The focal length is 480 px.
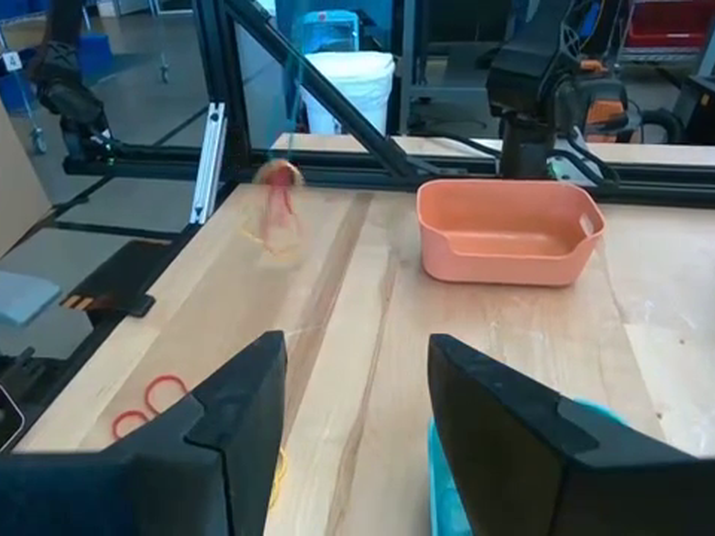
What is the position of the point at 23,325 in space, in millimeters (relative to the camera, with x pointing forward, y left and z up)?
(652, 484, -83)

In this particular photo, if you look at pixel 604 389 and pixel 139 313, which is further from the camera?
pixel 139 313

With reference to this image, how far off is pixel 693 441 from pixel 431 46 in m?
3.301

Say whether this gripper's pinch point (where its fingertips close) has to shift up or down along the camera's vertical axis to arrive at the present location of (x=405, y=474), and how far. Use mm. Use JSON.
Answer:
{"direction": "down", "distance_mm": 107}

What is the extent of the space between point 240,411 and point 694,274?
50.7cm

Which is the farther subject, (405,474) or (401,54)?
(401,54)

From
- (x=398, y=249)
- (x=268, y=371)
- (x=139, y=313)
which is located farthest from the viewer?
(x=398, y=249)

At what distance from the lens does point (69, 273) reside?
6.234ft

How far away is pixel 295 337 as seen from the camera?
397mm

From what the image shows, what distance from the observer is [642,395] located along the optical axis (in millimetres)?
350

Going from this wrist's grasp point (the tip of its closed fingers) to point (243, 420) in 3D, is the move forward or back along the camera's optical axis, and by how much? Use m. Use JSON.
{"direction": "back", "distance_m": 0.043}

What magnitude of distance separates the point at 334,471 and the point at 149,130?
3161 mm

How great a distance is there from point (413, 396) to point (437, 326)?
78mm

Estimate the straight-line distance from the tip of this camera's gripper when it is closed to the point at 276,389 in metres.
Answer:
0.024

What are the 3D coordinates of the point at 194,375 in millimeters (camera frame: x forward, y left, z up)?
(361, 126, -83)

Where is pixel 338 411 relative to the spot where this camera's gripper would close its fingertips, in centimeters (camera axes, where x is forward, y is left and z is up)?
(22.7, 1.4, -8.1)

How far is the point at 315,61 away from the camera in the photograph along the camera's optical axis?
2.174 meters

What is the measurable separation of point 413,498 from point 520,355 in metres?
0.148

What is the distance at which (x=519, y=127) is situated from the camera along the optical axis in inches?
21.38

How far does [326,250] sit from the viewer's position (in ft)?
1.648

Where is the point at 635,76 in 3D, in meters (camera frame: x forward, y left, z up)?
(3.724, -2.016, 1.397)

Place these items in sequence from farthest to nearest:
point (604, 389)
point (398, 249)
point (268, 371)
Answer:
point (398, 249), point (604, 389), point (268, 371)

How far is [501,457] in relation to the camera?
0.250 ft

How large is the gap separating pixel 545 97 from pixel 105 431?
499 mm

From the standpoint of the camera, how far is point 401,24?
2449mm

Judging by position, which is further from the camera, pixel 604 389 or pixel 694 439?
pixel 604 389

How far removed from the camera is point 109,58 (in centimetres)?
372.4
